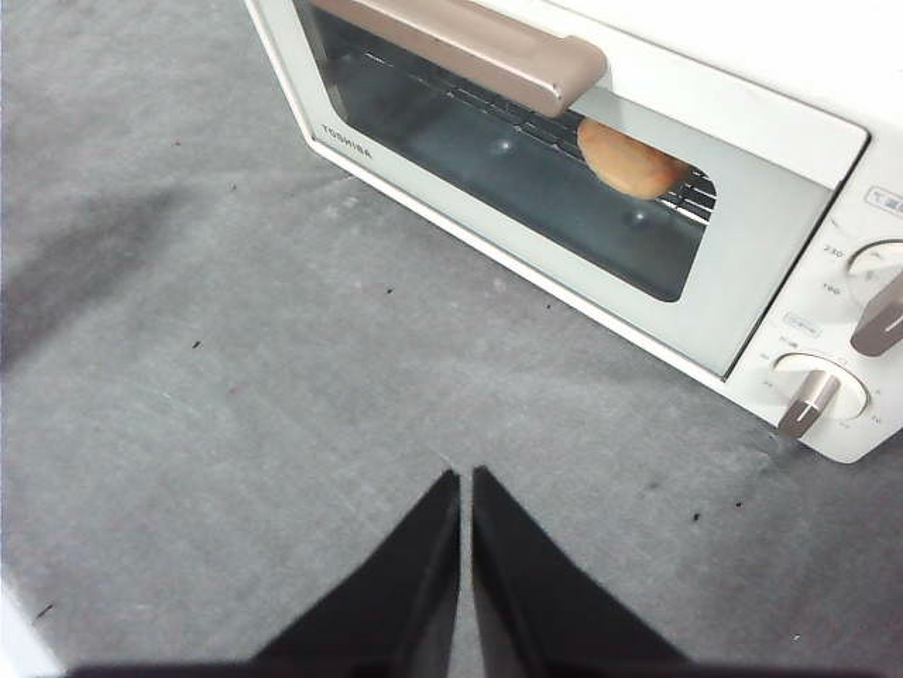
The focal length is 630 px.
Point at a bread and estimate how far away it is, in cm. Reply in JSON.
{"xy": [635, 168], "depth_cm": 27.8}
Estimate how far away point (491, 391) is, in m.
0.358
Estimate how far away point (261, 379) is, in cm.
37.7
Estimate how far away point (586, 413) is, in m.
0.347
